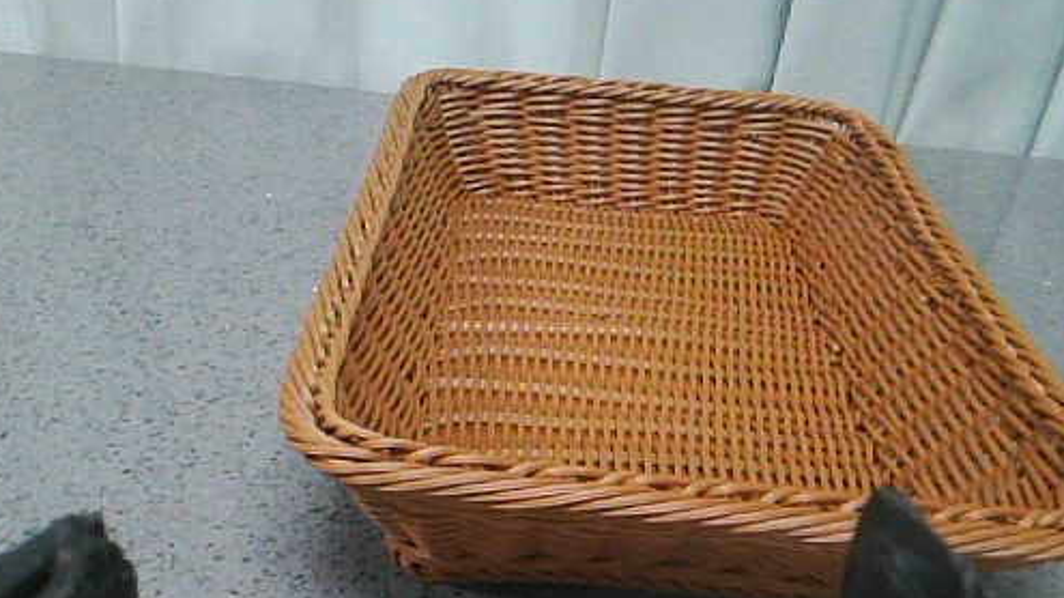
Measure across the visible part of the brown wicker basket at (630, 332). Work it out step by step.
Actual size ~ 24.1 cm
Edge pixels: (310, 317), (1046, 360)
Apparent size = sqrt((1046 - 310)**2 + (360 - 317)**2) = 737 px
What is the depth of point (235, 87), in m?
0.69
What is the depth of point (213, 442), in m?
0.38
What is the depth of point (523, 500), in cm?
26.9
